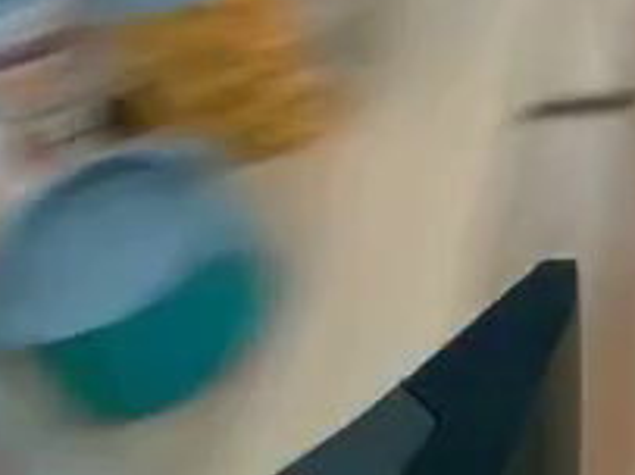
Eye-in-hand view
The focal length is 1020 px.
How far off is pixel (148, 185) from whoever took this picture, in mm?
274 millimeters
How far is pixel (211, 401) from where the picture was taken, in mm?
259 millimeters
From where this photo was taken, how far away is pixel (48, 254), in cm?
27.3 centimeters
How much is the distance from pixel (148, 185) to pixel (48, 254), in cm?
2.8 centimeters
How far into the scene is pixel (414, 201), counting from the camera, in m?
0.281 meters
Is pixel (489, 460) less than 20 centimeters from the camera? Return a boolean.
true
